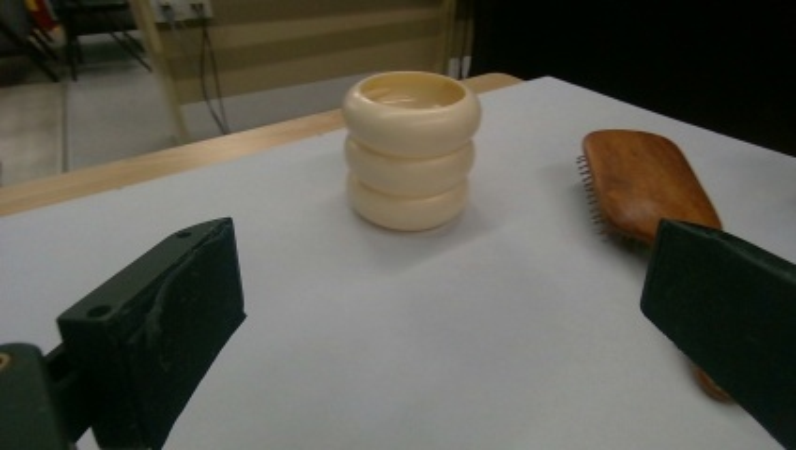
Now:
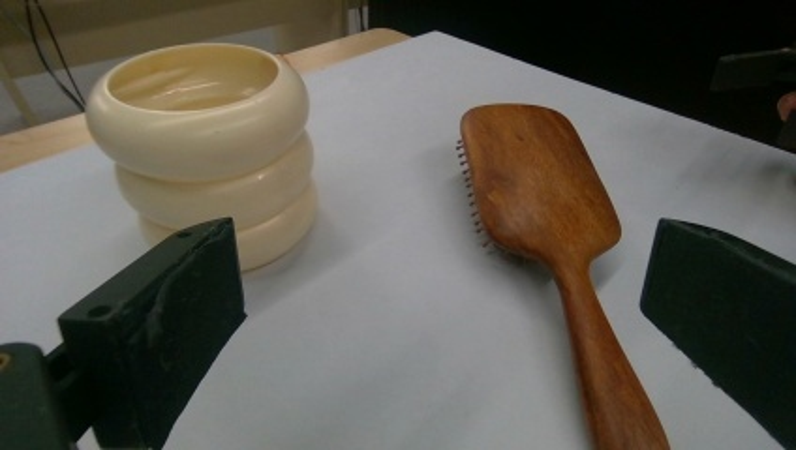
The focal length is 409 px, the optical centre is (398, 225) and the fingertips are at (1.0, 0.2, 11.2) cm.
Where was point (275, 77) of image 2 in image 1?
[462, 95]
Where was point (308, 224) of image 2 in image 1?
[462, 206]
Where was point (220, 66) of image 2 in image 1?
[414, 88]
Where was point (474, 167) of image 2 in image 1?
[595, 174]
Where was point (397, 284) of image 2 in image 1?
[530, 253]
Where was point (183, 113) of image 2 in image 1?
[404, 109]
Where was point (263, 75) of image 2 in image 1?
[446, 96]
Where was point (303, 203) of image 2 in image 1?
[462, 189]
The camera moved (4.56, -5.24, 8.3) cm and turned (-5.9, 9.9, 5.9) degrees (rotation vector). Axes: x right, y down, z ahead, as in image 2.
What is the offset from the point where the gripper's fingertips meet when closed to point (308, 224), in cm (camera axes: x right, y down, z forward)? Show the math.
Same point in image 1: (462, 206)
Lens distortion: small
With the camera's turn undone = (462, 206) rotated by (5.9, -9.9, -5.9) degrees = (387, 161)
Disparity in x = 387 - 308 = 79 px
Pixels from centre = 387 - 398 = -11 px
Depth = (focal length * move right - pixels from centre * move ahead) / disparity = (409 * 4.56 - (-11) * 8.3) / 79 = (1865.04 - (-91.3)) / 79 = 1956.34 / 79 = 24.8 cm
Right of the camera = (x - centre x) * depth / focal length = (308 - 398) * 24.8 / 409 = -5.5 cm
Down from the camera = (y - centre y) * depth / focal length = (224 - 225) * 24.8 / 409 = -0.1 cm
Offset = (right, down, depth) - fingertips = (-5.5, -0.1, 24.8) - (1.0, 0.2, 11.2) = (-6.5, -0.3, 13.6) cm
Would closing now pinch that exact spot? no
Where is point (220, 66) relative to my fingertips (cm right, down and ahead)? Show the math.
Same point in image 1: (414, 88)
Lens distortion: small
With the camera's turn undone = (414, 88) rotated by (5.9, -9.9, -5.9) degrees = (325, 40)
Disparity in x = 325 - 220 = 105 px
Pixels from centre = 325 - 398 = -73 px
Depth = (focal length * move right - pixels from centre * move ahead) / disparity = (409 * 4.56 - (-73) * 8.3) / 105 = (1865.04 - (-605.9)) / 105 = 2470.94 / 105 = 23.5 cm
Right of the camera = (x - centre x) * depth / focal length = (220 - 398) * 23.5 / 409 = -10.2 cm
Down from the camera = (y - centre y) * depth / focal length = (66 - 225) * 23.5 / 409 = -9.1 cm
Offset = (right, down, depth) - fingertips = (-10.2, -9.1, 23.5) - (1.0, 0.2, 11.2) = (-11.2, -9.3, 12.3) cm
Would closing now pinch that exact spot? no
